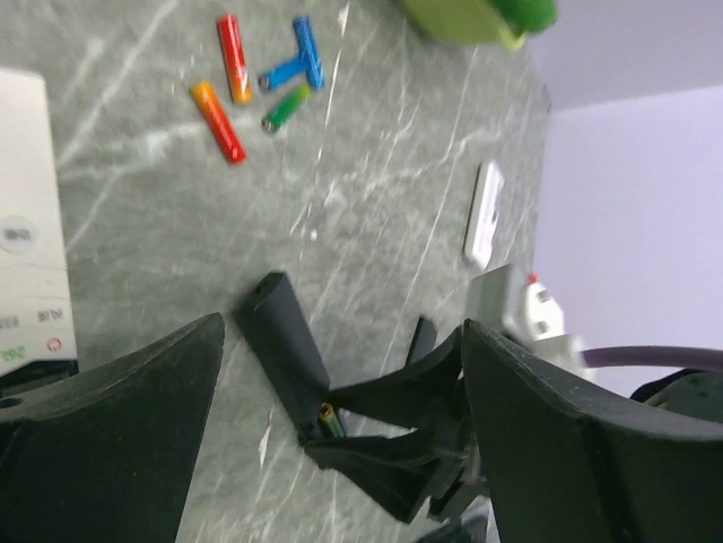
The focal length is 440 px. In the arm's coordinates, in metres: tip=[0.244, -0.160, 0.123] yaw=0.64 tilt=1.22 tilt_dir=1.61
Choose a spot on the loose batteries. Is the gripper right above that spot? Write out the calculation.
Loose batteries: pixel (284, 74)
Where the gripper would land: (152, 309)
Error right in the image ≈ 0.072 m
Error up in the image ≈ 0.137 m
Image right, in the arm's axes = (cos(yaw), sin(yaw)) = (cos(0.64), sin(0.64)) = (0.802, 0.597)
Image up, in the arm's axes = (-sin(yaw), cos(yaw)) = (-0.597, 0.802)
Move = error right × image right + error up × image up = 0.072 × (0.802, 0.597) + 0.137 × (-0.597, 0.802) = (-0.024, 0.153) m
Goal = tip + move = (0.244, -0.160) + (-0.024, 0.153) = (0.220, -0.007) m
Distance to move = √((-0.024)² + 0.153²) = 0.155 m
Lined up (within 0.02 m)? 0.155 ≥ 0.02, so no
